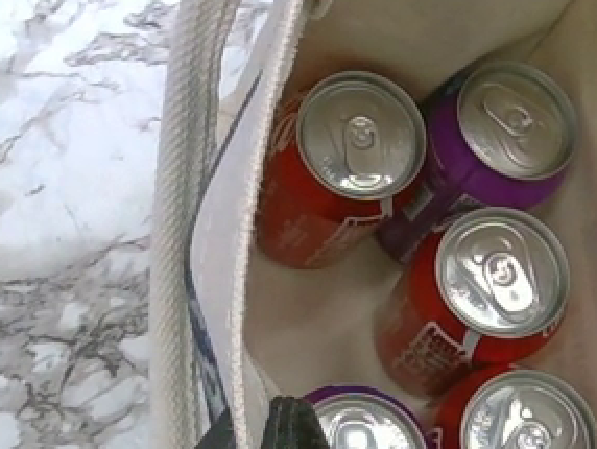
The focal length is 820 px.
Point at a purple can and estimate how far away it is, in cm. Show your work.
Pixel: (499, 120)
Endpoints: (429, 149), (547, 197)
Apparent span = √((547 - 429)² + (197 - 149)²) = 127 px
Real span ≈ 5.3 cm
Distance = focal length × real span / apparent span = 820 × 5.3 / 127 = 34.2 cm
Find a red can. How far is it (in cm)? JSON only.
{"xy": [347, 140], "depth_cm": 32.5}
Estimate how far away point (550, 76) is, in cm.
34.6
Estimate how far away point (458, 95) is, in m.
0.333
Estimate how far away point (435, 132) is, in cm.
33.9
